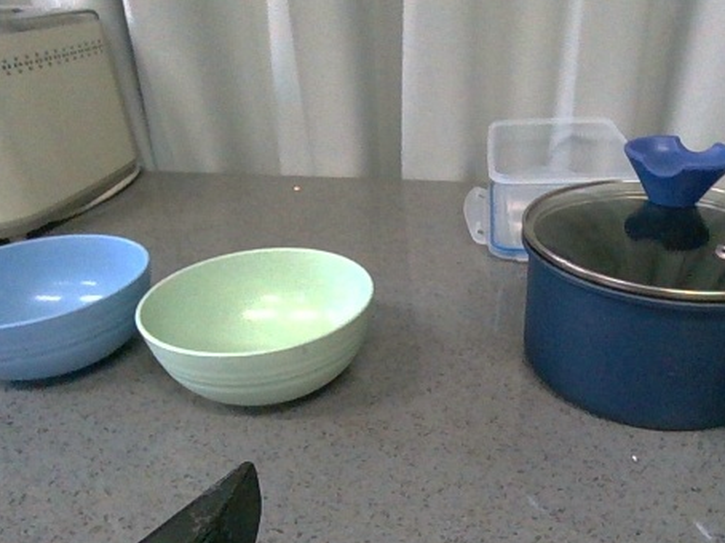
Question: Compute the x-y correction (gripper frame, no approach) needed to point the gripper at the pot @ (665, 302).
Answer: right by 90mm, down by 66mm

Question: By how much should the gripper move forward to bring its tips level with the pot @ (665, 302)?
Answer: about 194mm

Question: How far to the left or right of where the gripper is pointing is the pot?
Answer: right by 90mm

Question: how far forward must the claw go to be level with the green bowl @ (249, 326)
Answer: about 292mm

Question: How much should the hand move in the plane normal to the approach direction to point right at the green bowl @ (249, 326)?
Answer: left by 147mm, down by 134mm

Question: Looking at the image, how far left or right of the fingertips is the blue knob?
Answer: right by 107mm

